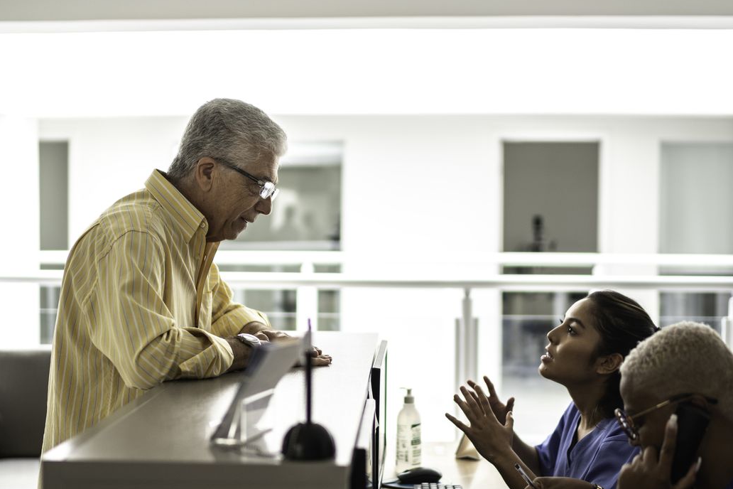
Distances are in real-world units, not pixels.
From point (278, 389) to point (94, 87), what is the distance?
608 cm

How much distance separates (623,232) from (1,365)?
5.98 m

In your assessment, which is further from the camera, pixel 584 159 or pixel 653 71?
pixel 584 159

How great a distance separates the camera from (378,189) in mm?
8257

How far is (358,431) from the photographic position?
3.53 feet

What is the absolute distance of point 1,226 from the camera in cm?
721

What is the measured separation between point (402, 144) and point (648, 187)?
232cm

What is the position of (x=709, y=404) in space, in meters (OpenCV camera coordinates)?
(0.52, 0.24, 1.29)

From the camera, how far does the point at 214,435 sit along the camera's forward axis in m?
0.98

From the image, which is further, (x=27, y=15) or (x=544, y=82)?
(x=544, y=82)

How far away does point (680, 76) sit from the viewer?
21.0 feet

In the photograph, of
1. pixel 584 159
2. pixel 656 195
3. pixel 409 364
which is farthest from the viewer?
pixel 584 159

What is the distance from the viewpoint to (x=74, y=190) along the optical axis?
837 centimetres

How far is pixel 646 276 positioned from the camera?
813cm

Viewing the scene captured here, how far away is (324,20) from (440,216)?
485 cm

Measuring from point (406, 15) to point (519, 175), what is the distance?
734 cm

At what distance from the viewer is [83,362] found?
1.52 metres

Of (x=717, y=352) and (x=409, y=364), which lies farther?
(x=409, y=364)

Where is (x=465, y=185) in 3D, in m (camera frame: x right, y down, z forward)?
(0.94, -0.56, 8.18)

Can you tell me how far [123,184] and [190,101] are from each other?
4.92 feet

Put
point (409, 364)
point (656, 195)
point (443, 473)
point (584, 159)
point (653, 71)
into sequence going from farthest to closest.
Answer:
1. point (584, 159)
2. point (656, 195)
3. point (653, 71)
4. point (409, 364)
5. point (443, 473)

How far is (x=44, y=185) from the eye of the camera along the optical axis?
28.5ft

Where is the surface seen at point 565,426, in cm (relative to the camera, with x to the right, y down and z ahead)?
(49, 45, 210)
